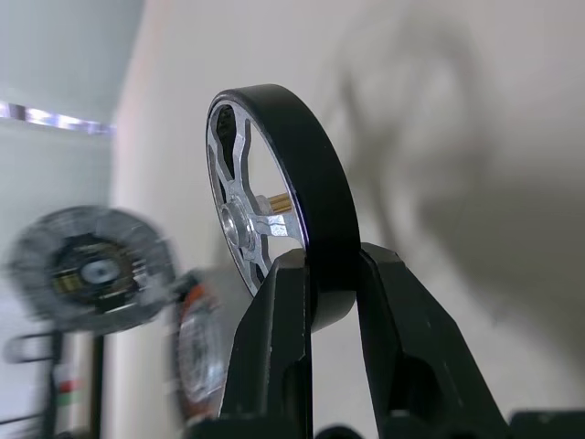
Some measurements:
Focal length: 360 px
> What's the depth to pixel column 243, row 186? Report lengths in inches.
5.3 in
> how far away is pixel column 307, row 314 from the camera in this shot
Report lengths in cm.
6.9 cm
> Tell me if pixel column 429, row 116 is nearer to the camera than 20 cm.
Yes
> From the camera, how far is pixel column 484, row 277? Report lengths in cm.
10.4 cm
